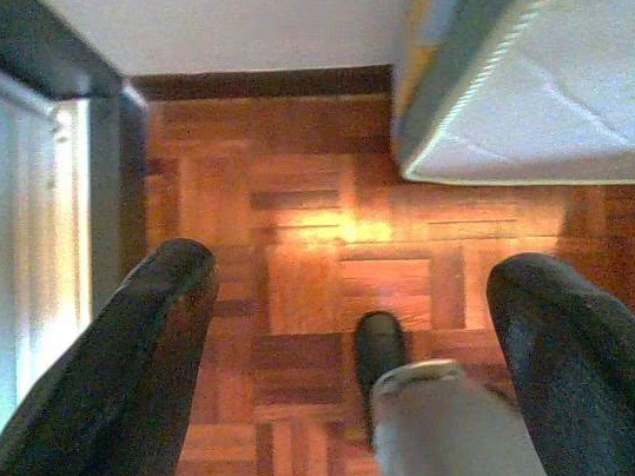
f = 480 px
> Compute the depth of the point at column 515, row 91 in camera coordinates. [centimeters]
29.6 cm.
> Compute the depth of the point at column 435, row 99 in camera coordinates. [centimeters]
33.8 cm.
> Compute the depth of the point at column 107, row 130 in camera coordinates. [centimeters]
60.0 cm.
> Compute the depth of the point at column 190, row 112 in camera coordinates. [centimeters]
68.7 cm.
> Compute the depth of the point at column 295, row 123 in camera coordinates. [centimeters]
67.7 cm.
